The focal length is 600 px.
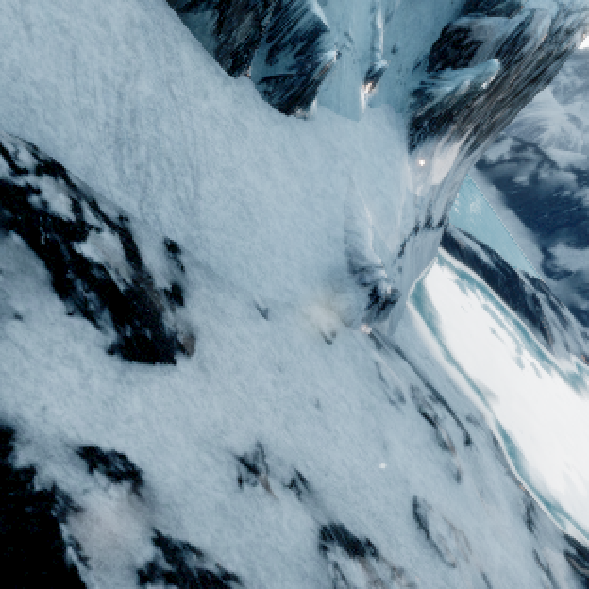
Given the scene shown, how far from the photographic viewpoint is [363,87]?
37.6ft

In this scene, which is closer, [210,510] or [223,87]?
[210,510]

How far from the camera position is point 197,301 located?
18.7 feet

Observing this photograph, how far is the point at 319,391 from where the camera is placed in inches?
265

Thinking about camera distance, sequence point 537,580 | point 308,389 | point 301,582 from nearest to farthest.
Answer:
point 301,582 < point 308,389 < point 537,580

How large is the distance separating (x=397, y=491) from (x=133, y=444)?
12.3 ft

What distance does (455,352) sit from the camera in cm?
1459

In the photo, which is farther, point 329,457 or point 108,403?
point 329,457

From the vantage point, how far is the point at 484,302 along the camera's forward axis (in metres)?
20.8

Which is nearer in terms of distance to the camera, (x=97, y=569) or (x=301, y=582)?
(x=97, y=569)

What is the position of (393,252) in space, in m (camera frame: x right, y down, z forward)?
(1.67, -0.63, 11.17)

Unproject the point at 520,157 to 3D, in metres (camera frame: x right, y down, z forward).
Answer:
(13.78, -7.98, 41.74)

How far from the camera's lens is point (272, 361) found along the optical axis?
6.26 m

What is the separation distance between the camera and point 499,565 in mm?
7604

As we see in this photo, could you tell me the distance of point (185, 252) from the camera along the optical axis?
6.04 m

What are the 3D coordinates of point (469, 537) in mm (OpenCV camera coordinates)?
(2152, 3048, 7348)

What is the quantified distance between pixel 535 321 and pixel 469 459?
15797mm

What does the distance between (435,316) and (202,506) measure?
11738 millimetres

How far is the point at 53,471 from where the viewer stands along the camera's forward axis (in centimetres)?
317

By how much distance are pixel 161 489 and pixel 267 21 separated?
18.8ft

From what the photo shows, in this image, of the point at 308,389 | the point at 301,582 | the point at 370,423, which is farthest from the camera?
the point at 370,423

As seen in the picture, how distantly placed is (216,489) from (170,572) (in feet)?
3.23

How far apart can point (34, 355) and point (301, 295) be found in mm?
4334
